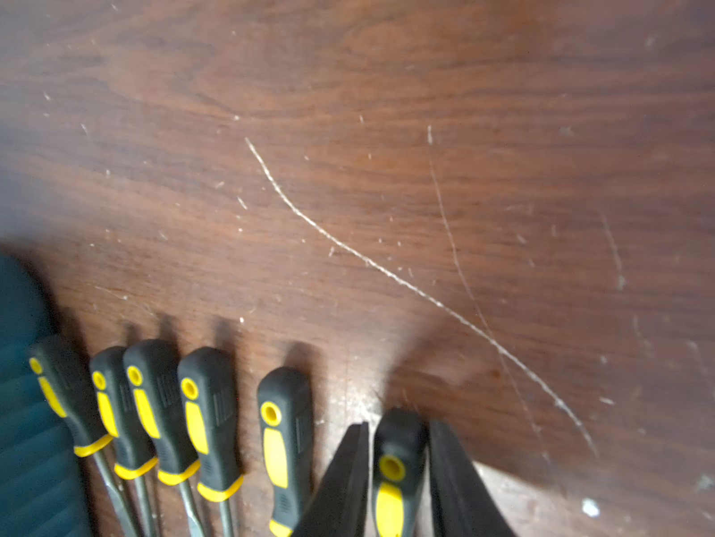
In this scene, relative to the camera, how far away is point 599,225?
72 millimetres

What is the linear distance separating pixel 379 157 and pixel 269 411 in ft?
0.291

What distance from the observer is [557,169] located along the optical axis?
0.074 meters

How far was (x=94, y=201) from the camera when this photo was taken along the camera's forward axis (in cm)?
15.2

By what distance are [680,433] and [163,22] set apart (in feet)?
0.679

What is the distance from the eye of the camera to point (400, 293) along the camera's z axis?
0.096 metres

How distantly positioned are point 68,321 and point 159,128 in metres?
0.120

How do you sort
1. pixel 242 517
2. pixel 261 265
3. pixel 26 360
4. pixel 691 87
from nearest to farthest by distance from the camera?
pixel 691 87, pixel 261 265, pixel 242 517, pixel 26 360

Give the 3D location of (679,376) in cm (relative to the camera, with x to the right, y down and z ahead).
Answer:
(8.1, 2.5, 6.9)

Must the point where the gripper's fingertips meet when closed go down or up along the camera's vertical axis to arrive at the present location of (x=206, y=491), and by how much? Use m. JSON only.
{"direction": "down", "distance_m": 0.037}

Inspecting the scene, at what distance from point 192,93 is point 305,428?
0.124 m

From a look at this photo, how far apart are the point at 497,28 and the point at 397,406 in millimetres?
107

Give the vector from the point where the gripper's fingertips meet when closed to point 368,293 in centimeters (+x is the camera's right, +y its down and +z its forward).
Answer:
(-0.9, -4.4, 0.7)

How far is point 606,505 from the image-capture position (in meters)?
0.079

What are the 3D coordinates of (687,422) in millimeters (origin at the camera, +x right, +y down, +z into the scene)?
(84, 37, 69)

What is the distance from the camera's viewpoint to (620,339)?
0.073 meters

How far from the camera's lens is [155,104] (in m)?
0.128

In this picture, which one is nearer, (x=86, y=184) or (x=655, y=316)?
(x=655, y=316)

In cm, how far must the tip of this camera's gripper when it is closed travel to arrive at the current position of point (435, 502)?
1.8

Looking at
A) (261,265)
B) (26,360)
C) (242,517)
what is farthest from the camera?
(26,360)

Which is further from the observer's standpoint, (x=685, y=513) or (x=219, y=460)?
(x=219, y=460)

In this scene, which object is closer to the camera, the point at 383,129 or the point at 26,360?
the point at 383,129

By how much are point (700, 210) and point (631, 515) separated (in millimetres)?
78

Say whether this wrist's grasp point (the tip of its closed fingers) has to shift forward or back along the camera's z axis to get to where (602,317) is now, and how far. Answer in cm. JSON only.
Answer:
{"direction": "back", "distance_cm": 1.9}

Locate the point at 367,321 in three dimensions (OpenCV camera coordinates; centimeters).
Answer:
(0.4, 1.7, 10.2)

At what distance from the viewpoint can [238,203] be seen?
11.8cm

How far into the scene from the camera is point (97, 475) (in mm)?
200
